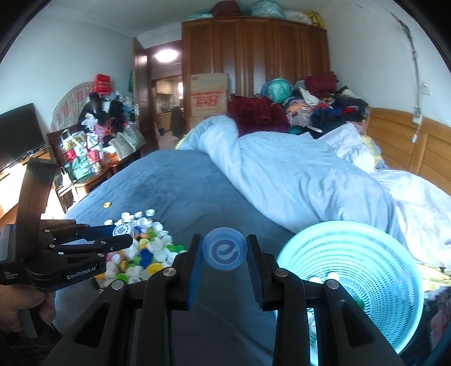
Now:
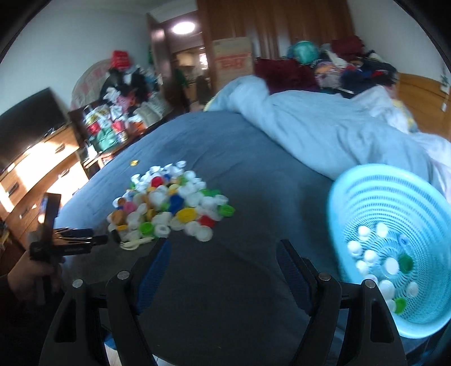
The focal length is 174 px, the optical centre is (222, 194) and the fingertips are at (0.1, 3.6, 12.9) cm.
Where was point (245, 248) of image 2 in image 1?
[208, 301]
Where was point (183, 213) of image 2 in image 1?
[152, 268]
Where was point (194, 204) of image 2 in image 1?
[161, 259]
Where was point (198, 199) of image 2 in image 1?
[165, 255]
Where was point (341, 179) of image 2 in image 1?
[296, 237]
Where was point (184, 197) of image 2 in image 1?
[153, 252]
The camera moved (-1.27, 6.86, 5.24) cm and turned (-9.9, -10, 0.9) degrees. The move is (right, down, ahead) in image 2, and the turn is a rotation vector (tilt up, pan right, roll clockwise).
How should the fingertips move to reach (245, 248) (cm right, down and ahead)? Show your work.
In image 1: (208, 301)
Lens distortion: too large to triangulate
Estimated depth: about 29.2 cm
Right of the camera: about 4.2 cm
Down from the camera: about 9.4 cm
Offset = (right, down, depth) - fingertips = (4.2, 9.4, 29.2) - (0.1, 3.6, 12.9) = (4.1, 5.8, 16.3) cm
Between the fingers? no
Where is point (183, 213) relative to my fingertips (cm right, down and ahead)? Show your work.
In image 1: (152, 268)
Lens distortion: too large to triangulate
Estimated depth: about 34.2 cm
Right of the camera = (x - centre x) * depth / focal length = (183 - 222) * 34.2 / 174 = -7.7 cm
Down from the camera = (y - centre y) * depth / focal length = (213 - 194) * 34.2 / 174 = 3.7 cm
Offset = (right, down, depth) - fingertips = (-7.7, 3.7, 34.2) - (0.1, 3.6, 12.9) = (-7.8, 0.1, 21.3) cm
Between the fingers? no
